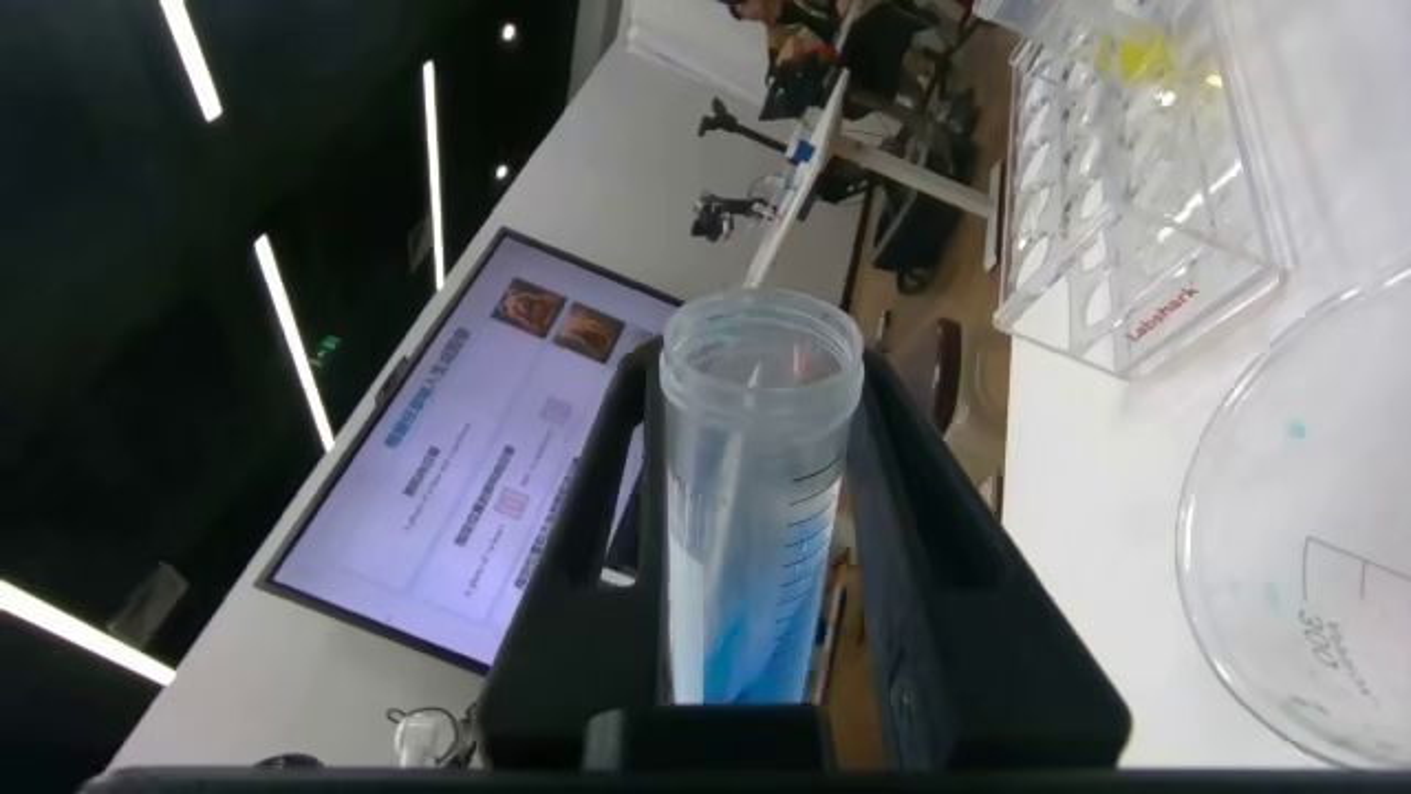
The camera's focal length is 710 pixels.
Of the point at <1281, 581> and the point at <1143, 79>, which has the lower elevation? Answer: The point at <1143, 79>.
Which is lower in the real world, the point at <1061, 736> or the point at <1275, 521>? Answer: The point at <1275, 521>.
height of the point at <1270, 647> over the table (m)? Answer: 0.090m.
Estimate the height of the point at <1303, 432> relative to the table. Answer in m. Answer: 0.095m.
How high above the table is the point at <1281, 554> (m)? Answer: 0.086m.
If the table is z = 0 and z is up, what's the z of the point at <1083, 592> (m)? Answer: 0.000m.
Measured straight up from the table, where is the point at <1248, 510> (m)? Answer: 0.095m.
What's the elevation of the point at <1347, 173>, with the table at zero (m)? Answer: 0.000m.
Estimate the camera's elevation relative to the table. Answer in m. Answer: 0.206m.
